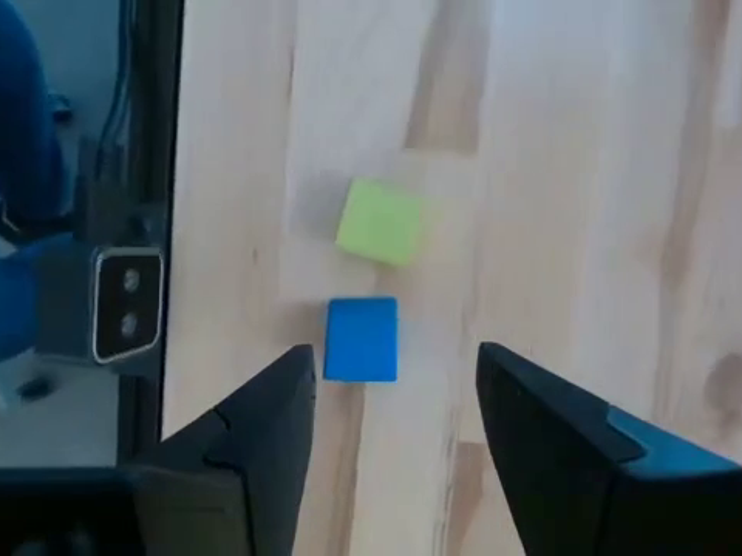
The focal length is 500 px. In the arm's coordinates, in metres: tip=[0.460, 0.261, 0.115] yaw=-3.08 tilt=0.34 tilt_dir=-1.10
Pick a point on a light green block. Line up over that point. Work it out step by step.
Light green block: pixel (381, 224)
Going straight down, the gripper lands at: (415, 308)
Offset right in the image: about -0.015 m
Offset up in the image: about 0.037 m
Image right, in the arm's axes = (cos(yaw), sin(yaw)) = (cos(-3.08), sin(-3.08)) = (-0.998, -0.062)
Image up, in the arm's axes = (-sin(yaw), cos(yaw)) = (0.062, -0.998)
Move = offset right * image right + offset up * image up = -0.015 * (-0.998, -0.062) + 0.037 * (0.062, -0.998) = (0.017, -0.036) m
New position = tip + move = (0.460, 0.261) + (0.017, -0.036) = (0.477, 0.225) m
Distance to move = sqrt(0.017^2 + (-0.036)^2) = 0.040 m
Lined up before moving (within 0.02 m)? 0.040 >= 0.02, so no
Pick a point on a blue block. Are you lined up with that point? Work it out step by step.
Blue block: pixel (364, 317)
Going straight down, the gripper lands at: (415, 308)
Offset right in the image: about -0.021 m
Offset up in the image: about -0.003 m
Image right, in the arm's axes = (cos(yaw), sin(yaw)) = (cos(-3.08), sin(-3.08)) = (-0.998, -0.062)
Image up, in the arm's axes = (-sin(yaw), cos(yaw)) = (0.062, -0.998)
Move = offset right * image right + offset up * image up = -0.021 * (-0.998, -0.062) + (-0.003) * (0.062, -0.998) = (0.021, 0.004) m
New position = tip + move = (0.460, 0.261) + (0.021, 0.004) = (0.481, 0.265) m
Distance to move = sqrt(0.021^2 + 0.004^2) = 0.021 m
Lined up (within 0.02 m)? 0.021 >= 0.02, so no
